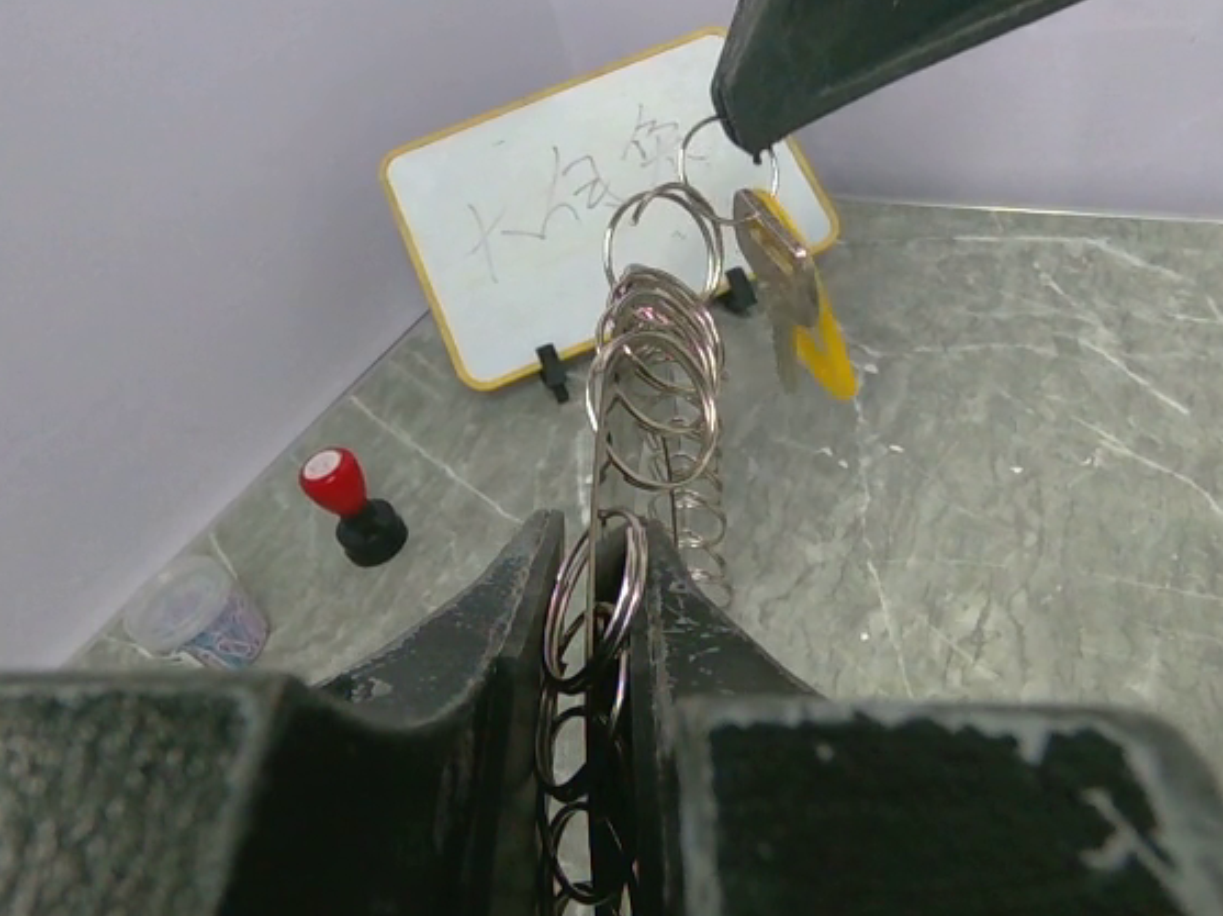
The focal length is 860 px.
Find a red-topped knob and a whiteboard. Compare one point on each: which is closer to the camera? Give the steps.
Red-topped knob: pixel (334, 479), depth ≈ 50.6 cm
Whiteboard: pixel (503, 200), depth ≈ 64.7 cm
Compare the depths: 50.6 < 64.7
Closer to the camera: red-topped knob
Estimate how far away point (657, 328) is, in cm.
15.5
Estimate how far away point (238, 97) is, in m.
0.60
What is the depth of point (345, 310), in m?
0.71
